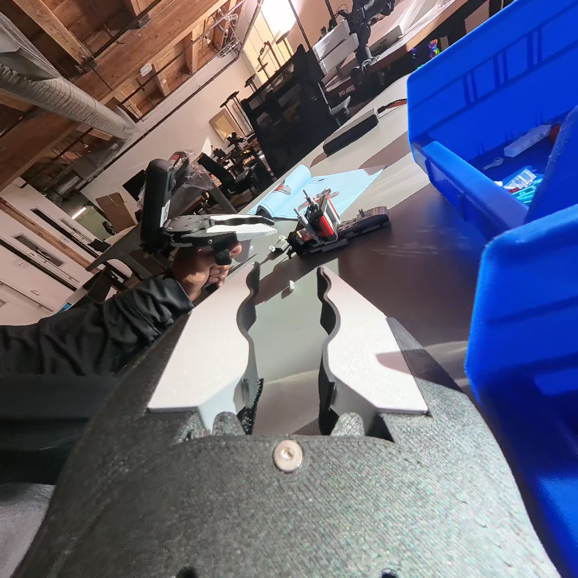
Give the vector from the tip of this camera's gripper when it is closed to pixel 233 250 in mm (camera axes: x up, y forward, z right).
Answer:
(43, 204, -81)

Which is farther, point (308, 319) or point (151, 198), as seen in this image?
point (151, 198)

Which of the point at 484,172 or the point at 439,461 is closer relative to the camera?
the point at 439,461

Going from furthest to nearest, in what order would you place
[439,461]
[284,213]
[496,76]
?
1. [284,213]
2. [496,76]
3. [439,461]

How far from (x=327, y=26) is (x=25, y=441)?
18.755ft

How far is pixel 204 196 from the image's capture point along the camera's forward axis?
357.7cm

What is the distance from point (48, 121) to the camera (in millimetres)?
4473

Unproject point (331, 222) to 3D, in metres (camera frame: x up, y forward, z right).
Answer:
(0.080, 0.292, 0.052)

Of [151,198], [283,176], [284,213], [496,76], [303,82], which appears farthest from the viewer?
[303,82]

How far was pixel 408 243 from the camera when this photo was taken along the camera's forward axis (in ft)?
0.756

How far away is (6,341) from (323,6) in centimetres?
548.2

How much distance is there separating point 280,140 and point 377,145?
122.0cm

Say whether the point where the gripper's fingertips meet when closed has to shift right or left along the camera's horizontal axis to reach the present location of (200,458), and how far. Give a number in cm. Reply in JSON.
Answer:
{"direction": "left", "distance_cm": 1.7}

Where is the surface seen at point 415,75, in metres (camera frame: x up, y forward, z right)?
(0.198, 0.225, 0.117)

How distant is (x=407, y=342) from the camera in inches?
3.32

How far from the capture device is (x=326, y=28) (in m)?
3.880

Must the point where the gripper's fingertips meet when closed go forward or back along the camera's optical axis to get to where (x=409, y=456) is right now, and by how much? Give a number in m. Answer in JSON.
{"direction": "back", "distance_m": 0.102}

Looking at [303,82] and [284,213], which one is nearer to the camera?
[284,213]

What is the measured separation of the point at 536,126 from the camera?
230mm

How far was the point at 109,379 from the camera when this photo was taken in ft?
0.948

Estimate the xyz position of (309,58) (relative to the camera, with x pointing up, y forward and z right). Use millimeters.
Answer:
(1041, 1097, 95)

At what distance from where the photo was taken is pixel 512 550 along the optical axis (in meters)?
0.042

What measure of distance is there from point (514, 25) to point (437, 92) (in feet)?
0.199

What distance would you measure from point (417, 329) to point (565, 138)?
0.386 feet

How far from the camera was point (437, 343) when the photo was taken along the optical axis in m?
0.155

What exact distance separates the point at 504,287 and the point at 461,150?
264mm

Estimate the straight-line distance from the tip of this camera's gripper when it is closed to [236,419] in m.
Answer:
0.105
